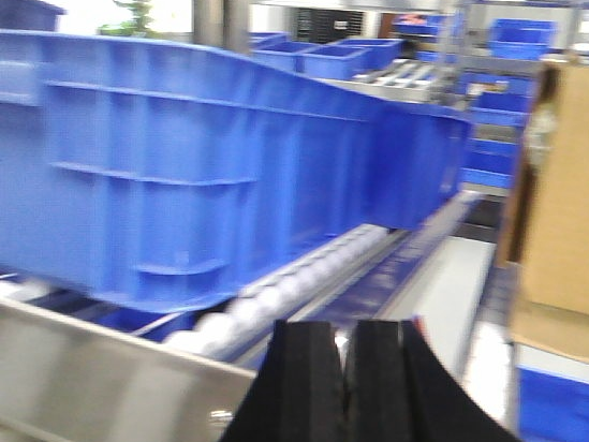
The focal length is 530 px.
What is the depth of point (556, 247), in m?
0.36
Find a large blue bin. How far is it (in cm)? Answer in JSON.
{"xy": [151, 155], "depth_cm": 32.3}
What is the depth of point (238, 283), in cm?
38.4
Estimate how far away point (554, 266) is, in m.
0.36
